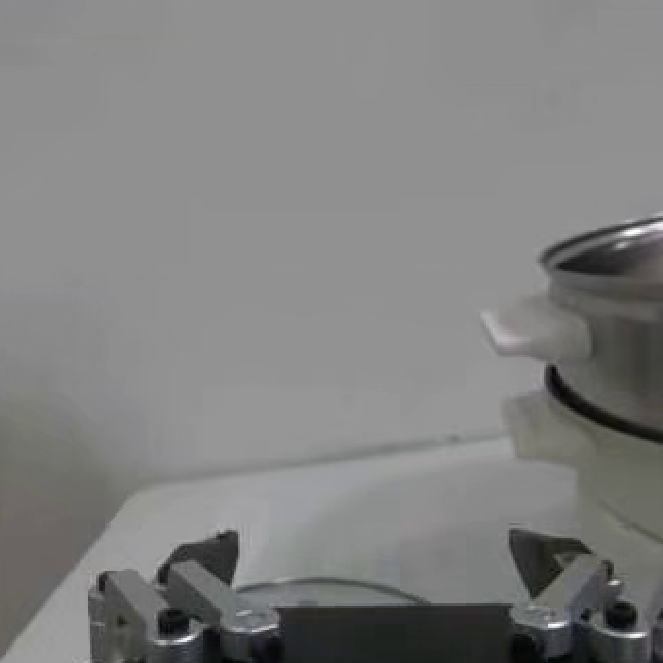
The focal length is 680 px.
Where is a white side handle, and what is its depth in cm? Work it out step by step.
Position in the image: (536, 329)
Opposite edges: (485, 329), (588, 329)
Span in pixels = 588 - 485 = 103 px
Real span: about 5.4 cm
Distance = focal length * real span / span in pixels = 680 * 5.4 / 103 = 35.7 cm
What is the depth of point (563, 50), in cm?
59.9
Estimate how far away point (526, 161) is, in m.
0.630
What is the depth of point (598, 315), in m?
0.309
